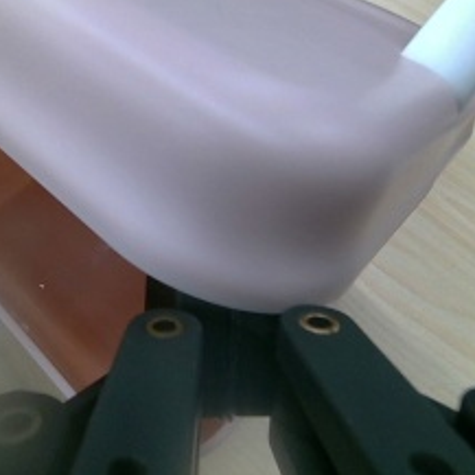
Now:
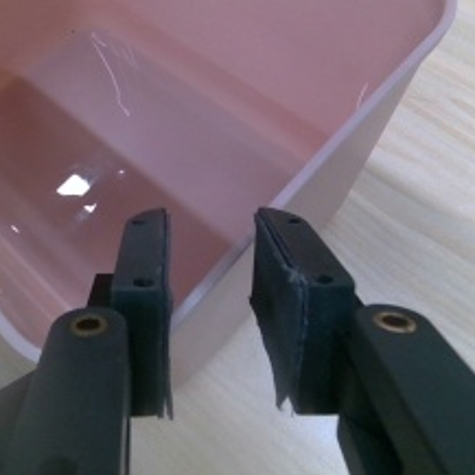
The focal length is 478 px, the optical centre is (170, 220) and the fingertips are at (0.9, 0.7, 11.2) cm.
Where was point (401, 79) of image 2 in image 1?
[391, 228]
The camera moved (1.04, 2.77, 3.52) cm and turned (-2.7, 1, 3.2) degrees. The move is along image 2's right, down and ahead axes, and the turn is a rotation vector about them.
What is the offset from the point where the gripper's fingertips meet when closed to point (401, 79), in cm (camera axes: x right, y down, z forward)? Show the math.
In image 1: (391, 228)
Lens distortion: small
Without the rotation = (391, 228) rotated by (2.7, -1, -3.2) degrees = (381, 193)
Parallax in y = 193 − 79 = 114 px
Pixels from centre = 193 − 220 = -27 px
Depth = (focal length × move down − pixels from centre × move ahead) ÷ parallax = (478 × 2.77 − (-27) × 3.52) ÷ 114 = (1324.06 − (-95.04)) ÷ 114 = 1419.1 ÷ 114 = 12.4 cm
Right of the camera = (x − centre x) × depth ÷ focal length = (401 − 170) × 12.4 ÷ 478 = 6.0 cm
Down from the camera = (y − centre y) × depth ÷ focal length = (79 − 220) × 12.4 ÷ 478 = -3.7 cm
From the fingertips = (right, down, depth) − fingertips = (6.0, -3.7, 12.4) − (0.9, 0.7, 11.2) = (5.1, -4.4, 1.2) cm
Between the fingers? no
